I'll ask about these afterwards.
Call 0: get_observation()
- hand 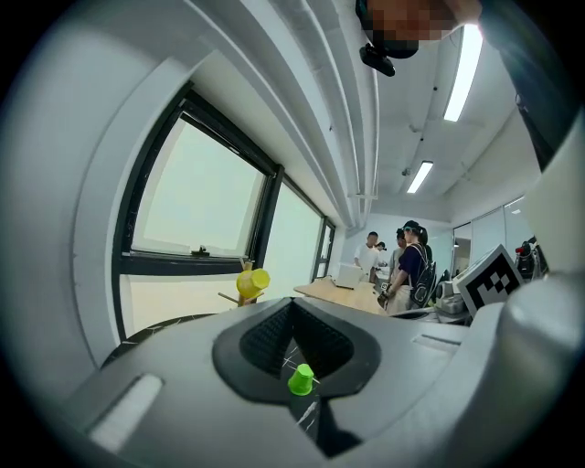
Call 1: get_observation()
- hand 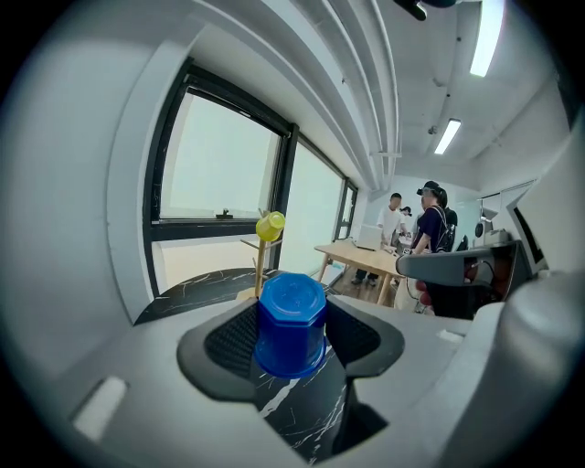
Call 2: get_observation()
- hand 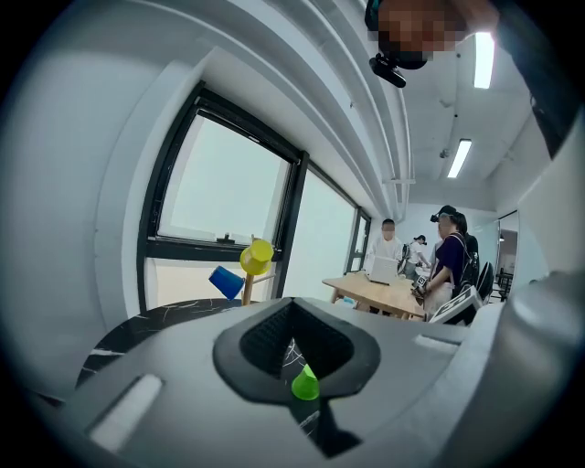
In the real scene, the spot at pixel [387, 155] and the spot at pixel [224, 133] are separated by 145 centimetres, point to point.
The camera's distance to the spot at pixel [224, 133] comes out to 71 centimetres.
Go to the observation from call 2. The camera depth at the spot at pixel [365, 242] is 308 centimetres.
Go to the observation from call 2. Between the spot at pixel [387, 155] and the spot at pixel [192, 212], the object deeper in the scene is the spot at pixel [387, 155].
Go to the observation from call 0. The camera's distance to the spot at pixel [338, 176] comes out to 160 centimetres.
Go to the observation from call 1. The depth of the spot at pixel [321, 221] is 203 centimetres.
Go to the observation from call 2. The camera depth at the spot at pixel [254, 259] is 26 centimetres.
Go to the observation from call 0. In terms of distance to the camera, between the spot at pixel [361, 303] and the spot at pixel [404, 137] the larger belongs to the spot at pixel [404, 137].
